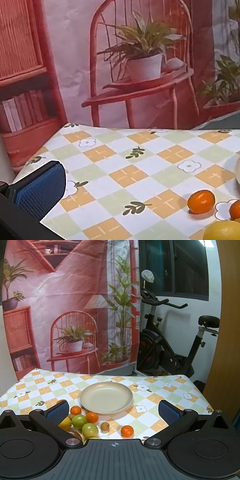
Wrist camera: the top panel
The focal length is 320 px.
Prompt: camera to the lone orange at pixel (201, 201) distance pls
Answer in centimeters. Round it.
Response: It's about 47 centimeters away.

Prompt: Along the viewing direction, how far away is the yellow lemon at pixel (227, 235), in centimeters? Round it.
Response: 36 centimeters, roughly.

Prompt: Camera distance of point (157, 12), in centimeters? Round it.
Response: Looks like 107 centimeters.

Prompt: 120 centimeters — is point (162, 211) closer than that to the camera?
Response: yes

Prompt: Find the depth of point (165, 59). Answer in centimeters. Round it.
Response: I'd say 115 centimeters.

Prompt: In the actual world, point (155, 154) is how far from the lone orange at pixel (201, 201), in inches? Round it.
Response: ~8 inches

